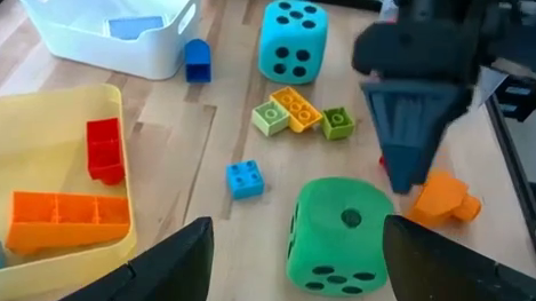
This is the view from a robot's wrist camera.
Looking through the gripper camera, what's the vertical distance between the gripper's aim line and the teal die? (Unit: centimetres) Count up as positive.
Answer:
4.5
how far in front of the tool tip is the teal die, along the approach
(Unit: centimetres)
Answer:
37.6
